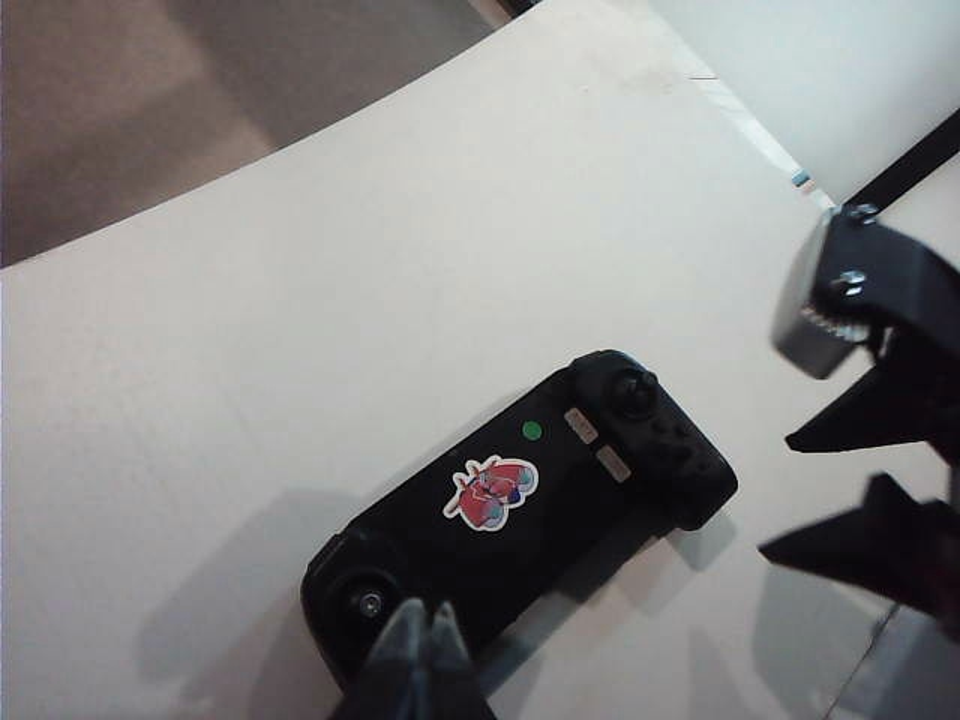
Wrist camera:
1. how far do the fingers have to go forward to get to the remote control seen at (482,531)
Roughly 178 mm
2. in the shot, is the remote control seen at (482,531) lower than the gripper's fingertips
No
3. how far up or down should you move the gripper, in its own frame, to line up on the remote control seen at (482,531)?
Down 147 mm
